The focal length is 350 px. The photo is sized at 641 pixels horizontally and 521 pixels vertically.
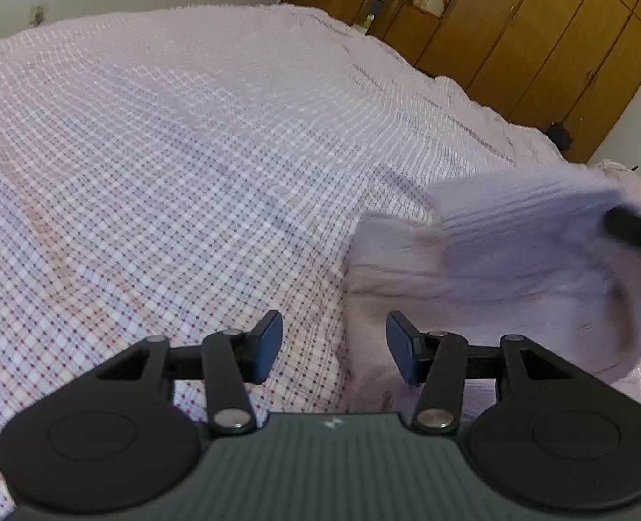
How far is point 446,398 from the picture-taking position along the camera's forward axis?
0.068 meters

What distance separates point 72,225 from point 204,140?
152mm

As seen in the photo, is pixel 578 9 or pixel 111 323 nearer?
pixel 111 323

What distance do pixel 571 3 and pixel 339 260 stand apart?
2.922 m

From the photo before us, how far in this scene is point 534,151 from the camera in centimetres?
112.4

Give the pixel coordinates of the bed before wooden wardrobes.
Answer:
[453, 132]

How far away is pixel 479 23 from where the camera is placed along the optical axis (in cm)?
189.2

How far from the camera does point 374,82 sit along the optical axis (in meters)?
0.721

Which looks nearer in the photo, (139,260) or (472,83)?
(139,260)

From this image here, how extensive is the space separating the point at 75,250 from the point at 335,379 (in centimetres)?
18.5

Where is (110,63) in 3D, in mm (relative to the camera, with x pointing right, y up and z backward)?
(-264, 237, -317)

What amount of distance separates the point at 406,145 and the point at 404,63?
0.865 metres

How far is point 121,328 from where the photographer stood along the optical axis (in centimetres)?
16.6

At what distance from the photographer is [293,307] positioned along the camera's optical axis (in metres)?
0.231

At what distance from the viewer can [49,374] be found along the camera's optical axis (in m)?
0.122

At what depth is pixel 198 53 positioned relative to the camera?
427 mm

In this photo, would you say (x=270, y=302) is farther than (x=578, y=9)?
No

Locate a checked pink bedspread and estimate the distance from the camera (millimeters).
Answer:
(151,170), 253 millimeters

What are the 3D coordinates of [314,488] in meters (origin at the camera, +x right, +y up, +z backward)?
(-0.001, -0.036, -0.046)
